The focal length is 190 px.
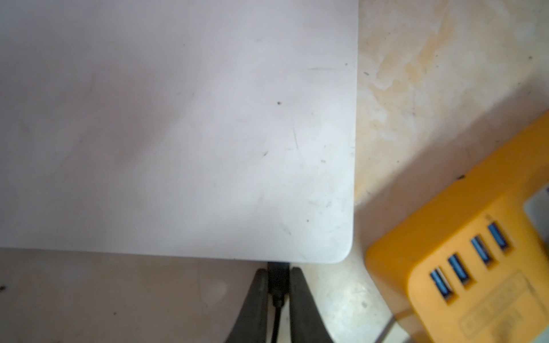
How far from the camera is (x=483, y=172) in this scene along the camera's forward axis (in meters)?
0.103

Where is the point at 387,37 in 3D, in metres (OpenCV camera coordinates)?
(0.068, -0.076, 0.118)

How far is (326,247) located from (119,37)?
5.27 inches

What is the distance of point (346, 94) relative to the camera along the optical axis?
0.097m

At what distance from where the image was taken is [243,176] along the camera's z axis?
0.089 meters

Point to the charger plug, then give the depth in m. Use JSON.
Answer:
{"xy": [278, 274], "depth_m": 0.091}

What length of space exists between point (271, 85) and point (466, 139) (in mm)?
120

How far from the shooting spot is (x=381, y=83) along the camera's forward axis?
0.376 ft

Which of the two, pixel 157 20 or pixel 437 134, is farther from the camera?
pixel 437 134

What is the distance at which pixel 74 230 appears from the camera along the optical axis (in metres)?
0.083

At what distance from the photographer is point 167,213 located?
0.086m

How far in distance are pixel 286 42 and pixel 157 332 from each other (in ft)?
0.481

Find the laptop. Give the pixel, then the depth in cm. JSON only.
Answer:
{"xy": [177, 125], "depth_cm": 8.9}

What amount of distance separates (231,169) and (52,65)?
0.092 meters

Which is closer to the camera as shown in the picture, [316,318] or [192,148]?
[316,318]

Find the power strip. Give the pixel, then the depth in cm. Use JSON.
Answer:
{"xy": [463, 252], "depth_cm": 7.7}

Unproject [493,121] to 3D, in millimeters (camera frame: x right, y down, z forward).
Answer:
(133, -28, 118)

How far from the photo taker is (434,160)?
0.112 meters

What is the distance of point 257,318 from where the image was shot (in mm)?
65

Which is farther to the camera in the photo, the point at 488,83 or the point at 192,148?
the point at 488,83
